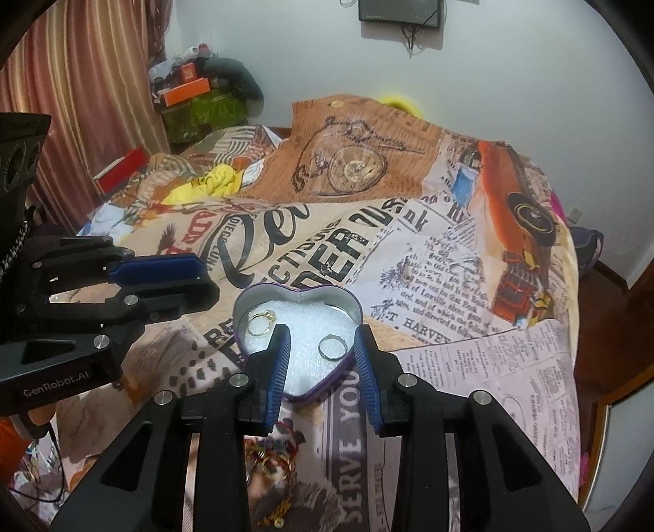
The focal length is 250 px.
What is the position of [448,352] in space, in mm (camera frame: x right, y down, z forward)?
(115, 73, 194)

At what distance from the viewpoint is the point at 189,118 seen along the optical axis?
1.188 m

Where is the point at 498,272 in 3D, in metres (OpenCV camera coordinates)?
(0.216, 0.003, 0.247)

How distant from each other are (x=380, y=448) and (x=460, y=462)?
0.359ft

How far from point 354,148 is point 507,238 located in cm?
38.3

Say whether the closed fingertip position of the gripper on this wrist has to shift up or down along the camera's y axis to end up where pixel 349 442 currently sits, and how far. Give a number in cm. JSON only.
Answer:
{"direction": "down", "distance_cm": 8.4}

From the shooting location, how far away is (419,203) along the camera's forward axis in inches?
13.88

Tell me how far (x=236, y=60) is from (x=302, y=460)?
1794 millimetres

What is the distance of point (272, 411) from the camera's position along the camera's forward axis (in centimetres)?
7.2

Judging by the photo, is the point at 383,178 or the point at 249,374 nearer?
the point at 249,374

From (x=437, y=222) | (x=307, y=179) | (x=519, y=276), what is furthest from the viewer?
(x=307, y=179)

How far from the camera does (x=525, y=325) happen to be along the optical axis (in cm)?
20.1

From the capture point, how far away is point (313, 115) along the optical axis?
0.548 metres

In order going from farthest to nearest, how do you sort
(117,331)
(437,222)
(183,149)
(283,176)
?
1. (183,149)
2. (283,176)
3. (437,222)
4. (117,331)

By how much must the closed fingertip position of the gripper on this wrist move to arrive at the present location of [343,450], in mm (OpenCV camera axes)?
(16, 88, 13)

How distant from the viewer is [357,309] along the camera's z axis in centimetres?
19.6

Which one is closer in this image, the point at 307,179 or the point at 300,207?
the point at 300,207

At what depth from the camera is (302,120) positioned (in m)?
0.571

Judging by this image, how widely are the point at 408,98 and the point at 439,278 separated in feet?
4.081

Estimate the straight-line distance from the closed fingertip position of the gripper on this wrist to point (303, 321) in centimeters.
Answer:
6.8

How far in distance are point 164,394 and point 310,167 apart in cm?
53.2

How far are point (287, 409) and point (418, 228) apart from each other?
27.2 cm

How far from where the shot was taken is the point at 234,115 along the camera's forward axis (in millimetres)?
1394

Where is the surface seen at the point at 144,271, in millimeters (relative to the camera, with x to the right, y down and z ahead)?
(-95, 0, 114)

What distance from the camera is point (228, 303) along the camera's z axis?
243mm

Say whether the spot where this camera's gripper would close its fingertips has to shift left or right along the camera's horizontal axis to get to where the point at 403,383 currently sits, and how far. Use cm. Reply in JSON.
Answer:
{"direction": "right", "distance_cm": 2.7}

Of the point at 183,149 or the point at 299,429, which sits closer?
the point at 299,429
